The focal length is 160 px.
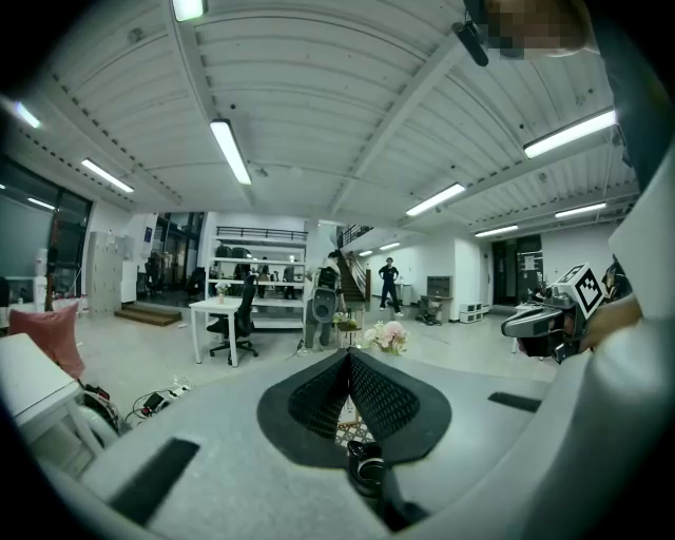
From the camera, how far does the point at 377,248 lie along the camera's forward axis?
19.930 feet

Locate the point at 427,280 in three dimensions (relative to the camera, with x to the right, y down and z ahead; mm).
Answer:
(2550, 275, 4496)

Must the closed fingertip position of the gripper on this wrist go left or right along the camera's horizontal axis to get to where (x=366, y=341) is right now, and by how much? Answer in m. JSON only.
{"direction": "right", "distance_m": 0.064}

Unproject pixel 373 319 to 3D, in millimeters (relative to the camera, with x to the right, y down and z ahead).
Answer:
(801, 1263, 4040)

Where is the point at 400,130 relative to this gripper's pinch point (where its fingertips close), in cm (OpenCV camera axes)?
(65.2, -168.9, 132.6)

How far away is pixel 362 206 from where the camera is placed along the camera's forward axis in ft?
11.645

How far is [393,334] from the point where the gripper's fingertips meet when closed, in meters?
0.375

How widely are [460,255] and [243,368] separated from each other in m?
5.254

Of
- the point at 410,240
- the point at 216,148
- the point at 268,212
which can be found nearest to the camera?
the point at 216,148

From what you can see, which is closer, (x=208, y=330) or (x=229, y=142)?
(x=229, y=142)

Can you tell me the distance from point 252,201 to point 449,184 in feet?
13.040

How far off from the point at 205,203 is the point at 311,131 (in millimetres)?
3101

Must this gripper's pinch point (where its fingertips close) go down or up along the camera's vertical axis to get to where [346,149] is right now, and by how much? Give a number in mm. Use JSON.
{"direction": "up", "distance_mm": 1693}

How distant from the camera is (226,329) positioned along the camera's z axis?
5.454ft

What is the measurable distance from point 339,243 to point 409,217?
3.318 meters

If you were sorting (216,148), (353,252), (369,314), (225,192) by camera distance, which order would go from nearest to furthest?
1. (216,148)
2. (225,192)
3. (369,314)
4. (353,252)

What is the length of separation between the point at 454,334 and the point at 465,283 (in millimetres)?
1830

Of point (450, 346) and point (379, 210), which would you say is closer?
point (450, 346)

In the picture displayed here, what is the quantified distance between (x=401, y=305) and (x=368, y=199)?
11.461 ft

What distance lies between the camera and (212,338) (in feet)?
6.976

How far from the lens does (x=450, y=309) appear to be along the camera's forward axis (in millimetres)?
3835

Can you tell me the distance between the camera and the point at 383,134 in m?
1.362

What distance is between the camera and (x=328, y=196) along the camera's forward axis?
3.185 metres

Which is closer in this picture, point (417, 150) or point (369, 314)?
point (417, 150)

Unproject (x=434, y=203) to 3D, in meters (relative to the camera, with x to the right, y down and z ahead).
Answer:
(1.480, -1.112, 2.288)

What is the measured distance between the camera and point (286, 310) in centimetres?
382.0

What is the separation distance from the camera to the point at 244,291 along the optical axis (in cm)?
183.8
